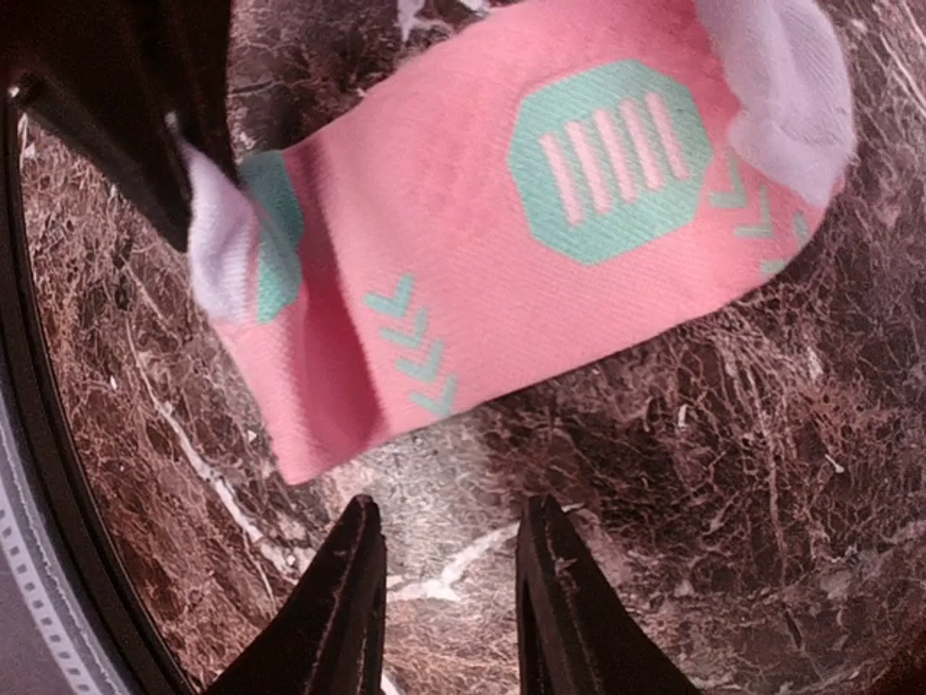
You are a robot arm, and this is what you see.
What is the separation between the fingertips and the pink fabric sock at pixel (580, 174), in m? About 0.080 m.
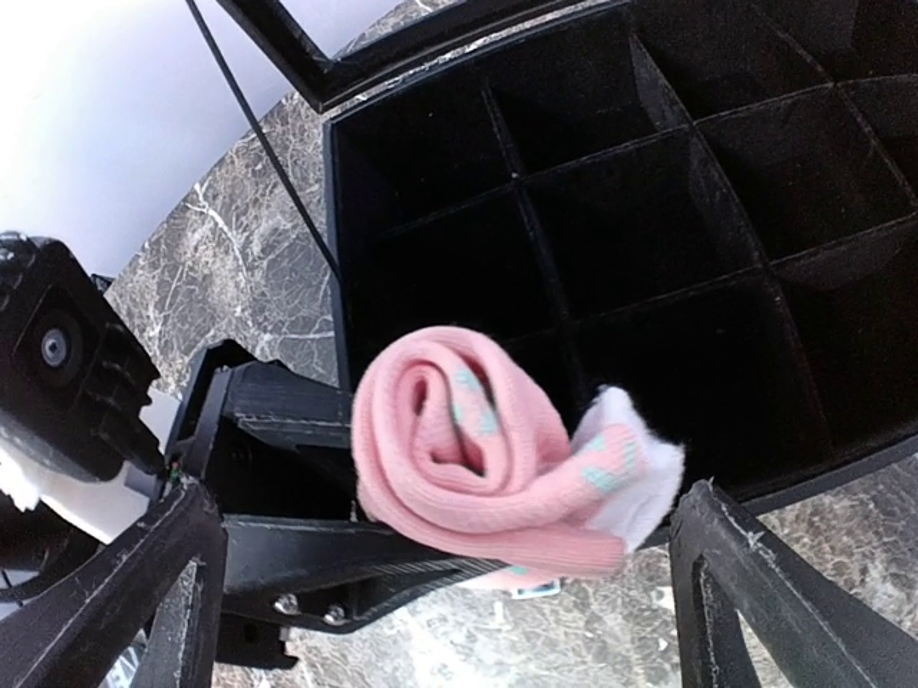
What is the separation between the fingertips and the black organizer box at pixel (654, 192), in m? About 0.207 m.
